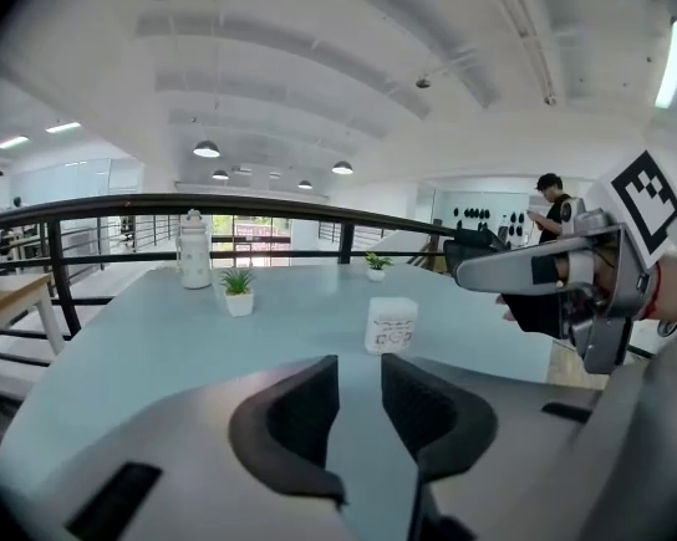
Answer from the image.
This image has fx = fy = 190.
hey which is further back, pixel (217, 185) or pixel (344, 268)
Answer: pixel (217, 185)
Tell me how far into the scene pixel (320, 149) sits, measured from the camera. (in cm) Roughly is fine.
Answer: 492
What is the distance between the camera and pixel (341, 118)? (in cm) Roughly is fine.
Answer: 371
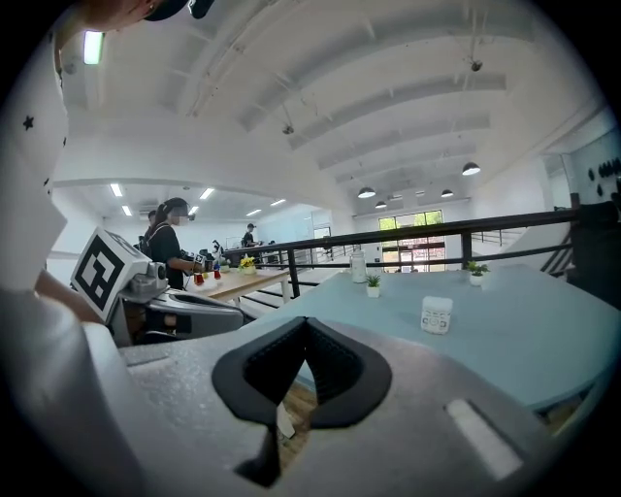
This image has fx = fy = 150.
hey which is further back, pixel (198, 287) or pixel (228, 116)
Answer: pixel (228, 116)
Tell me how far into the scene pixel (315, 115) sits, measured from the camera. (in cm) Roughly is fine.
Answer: 263
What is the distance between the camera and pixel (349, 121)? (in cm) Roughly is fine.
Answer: 267
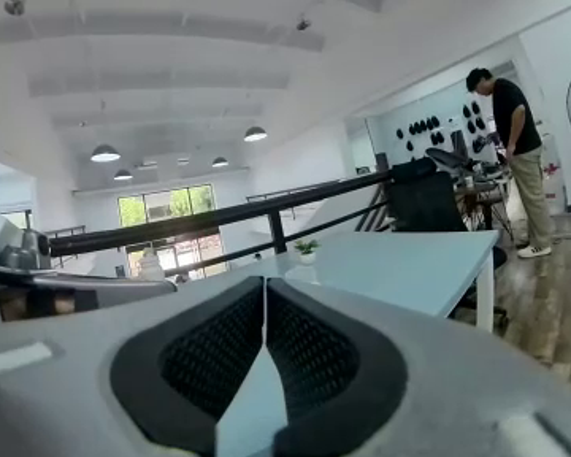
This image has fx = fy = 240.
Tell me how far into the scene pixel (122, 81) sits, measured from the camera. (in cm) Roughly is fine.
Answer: 319
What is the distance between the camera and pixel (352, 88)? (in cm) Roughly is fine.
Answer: 376
